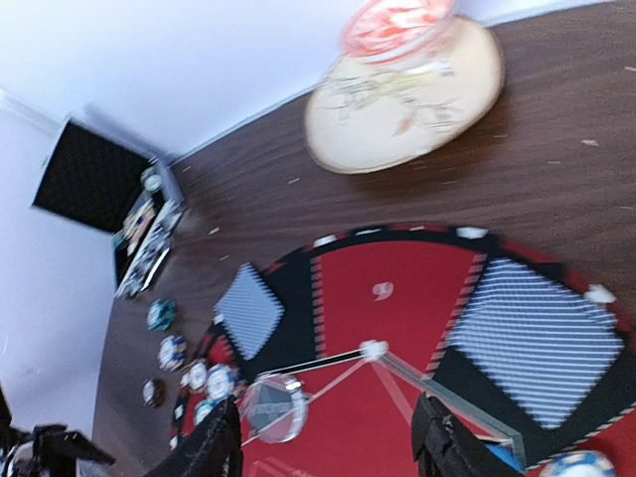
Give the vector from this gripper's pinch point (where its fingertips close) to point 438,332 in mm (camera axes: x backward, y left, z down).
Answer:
(-110, -73, 8)

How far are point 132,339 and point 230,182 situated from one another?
1.027 ft

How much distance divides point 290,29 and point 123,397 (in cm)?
59.1

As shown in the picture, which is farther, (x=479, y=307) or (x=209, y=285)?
(x=209, y=285)

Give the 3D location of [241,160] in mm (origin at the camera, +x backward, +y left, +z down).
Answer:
(-448, 112, -104)

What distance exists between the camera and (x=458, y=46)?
0.254m

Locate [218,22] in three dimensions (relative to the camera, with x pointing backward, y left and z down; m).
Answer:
(-0.334, 0.125, -0.254)

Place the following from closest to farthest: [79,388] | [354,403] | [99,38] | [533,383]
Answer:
1. [533,383]
2. [354,403]
3. [99,38]
4. [79,388]

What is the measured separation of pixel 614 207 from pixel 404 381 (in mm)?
177

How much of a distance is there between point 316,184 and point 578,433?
0.982 ft

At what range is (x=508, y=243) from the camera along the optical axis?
19.4 centimetres

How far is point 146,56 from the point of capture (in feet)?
1.265

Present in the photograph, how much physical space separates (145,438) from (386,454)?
14.50 inches

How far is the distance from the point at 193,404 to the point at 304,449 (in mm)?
164

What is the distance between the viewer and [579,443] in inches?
4.76

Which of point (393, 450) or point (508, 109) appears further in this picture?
point (508, 109)

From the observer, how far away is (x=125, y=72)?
0.413m

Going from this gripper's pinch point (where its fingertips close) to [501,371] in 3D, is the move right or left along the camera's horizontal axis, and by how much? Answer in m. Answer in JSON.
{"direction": "right", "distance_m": 0.103}

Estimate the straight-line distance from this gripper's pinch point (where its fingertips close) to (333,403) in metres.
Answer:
0.153

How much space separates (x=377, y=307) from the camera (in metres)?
0.238

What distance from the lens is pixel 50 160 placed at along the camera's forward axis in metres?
0.481

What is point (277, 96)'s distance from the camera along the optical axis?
0.449 meters

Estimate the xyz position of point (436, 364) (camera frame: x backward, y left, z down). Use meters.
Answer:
(-0.195, -0.072, 0.081)

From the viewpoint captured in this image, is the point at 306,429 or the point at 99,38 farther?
the point at 99,38

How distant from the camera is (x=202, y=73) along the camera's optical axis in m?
0.416

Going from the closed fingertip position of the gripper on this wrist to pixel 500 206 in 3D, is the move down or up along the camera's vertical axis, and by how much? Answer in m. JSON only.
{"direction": "up", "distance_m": 0.075}

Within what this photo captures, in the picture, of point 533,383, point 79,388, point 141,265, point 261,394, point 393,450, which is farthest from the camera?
point 79,388
